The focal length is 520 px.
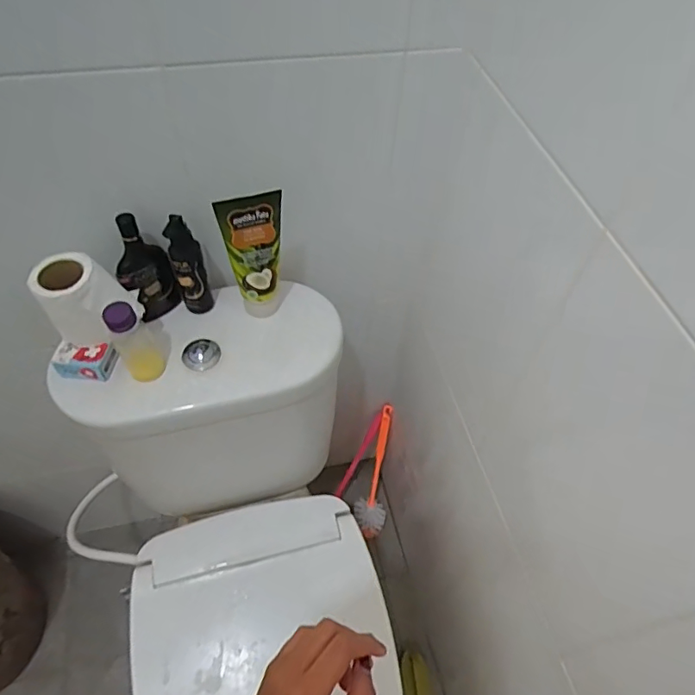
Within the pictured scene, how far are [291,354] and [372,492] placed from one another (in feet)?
2.281

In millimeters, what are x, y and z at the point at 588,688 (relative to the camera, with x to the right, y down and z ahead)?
(250, 353, 540)

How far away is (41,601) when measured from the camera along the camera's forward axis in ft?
4.090

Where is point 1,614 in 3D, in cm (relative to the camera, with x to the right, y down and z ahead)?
(-67.6, 52.1, 101.8)

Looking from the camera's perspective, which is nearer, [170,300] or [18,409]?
[170,300]

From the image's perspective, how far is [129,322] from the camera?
1.877 feet

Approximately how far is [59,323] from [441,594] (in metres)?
0.838

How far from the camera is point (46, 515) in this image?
134.6cm

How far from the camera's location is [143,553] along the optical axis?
0.821m

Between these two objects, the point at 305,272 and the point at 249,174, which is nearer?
the point at 249,174

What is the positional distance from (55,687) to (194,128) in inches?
49.77

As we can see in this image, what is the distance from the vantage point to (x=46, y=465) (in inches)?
50.01

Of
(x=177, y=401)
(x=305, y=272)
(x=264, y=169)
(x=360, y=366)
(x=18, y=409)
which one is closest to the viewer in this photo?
(x=177, y=401)

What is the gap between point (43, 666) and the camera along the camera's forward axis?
3.905 ft

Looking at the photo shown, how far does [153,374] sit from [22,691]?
40.00 inches

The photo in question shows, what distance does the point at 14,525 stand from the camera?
1317 mm

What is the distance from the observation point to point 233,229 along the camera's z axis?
0.599m

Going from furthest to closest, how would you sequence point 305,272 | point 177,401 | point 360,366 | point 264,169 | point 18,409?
point 18,409
point 360,366
point 305,272
point 264,169
point 177,401

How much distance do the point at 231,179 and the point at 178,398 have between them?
0.977ft

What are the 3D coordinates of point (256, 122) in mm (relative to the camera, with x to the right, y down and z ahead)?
(-120, -298, 689)

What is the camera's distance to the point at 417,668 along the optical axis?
1.117m

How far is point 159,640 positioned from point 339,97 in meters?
0.839

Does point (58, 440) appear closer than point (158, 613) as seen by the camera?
No
